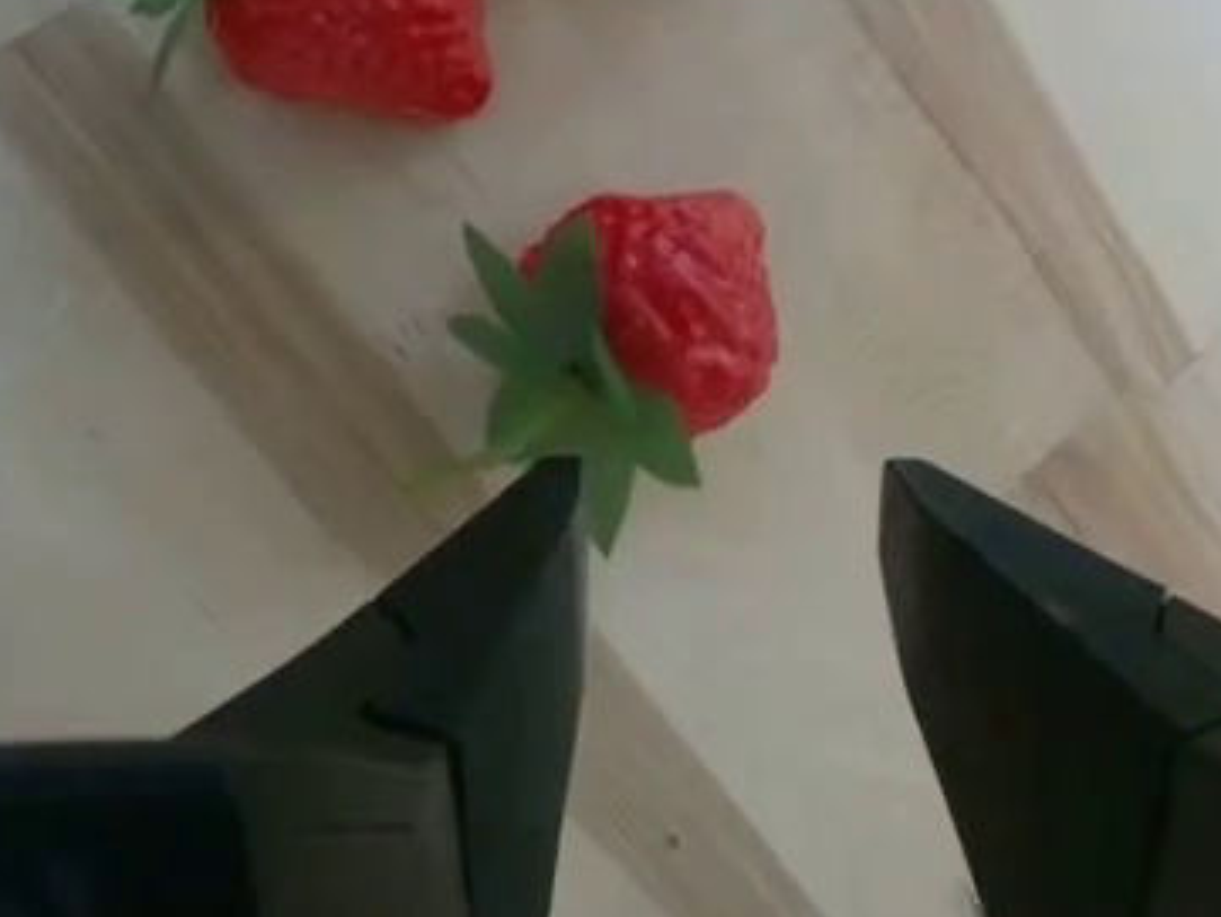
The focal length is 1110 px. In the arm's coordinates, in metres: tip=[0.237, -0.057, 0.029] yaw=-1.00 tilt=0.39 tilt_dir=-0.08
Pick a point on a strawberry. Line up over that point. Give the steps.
Strawberry: pixel (661, 306)
Going straight down, the gripper lands at: (684, 453)
Offset right in the image ≈ -0.005 m
Offset up in the image ≈ 0.019 m
Image right, in the arm's axes = (cos(yaw), sin(yaw)) = (cos(-1.00), sin(-1.00)) = (0.540, -0.841)
Image up, in the arm's axes = (-sin(yaw), cos(yaw)) = (0.841, 0.540)
Move = offset right · image right + offset up · image up = -0.005 · (0.540, -0.841) + 0.019 · (0.841, 0.540) = (0.013, 0.014) m
Target = tip + move = (0.237, -0.057) + (0.013, 0.014) = (0.250, -0.043) m
Distance to move = √(0.013² + 0.014²) = 0.019 m
Already lined up (within 0.02 m)? 0.019 < 0.02, so yes
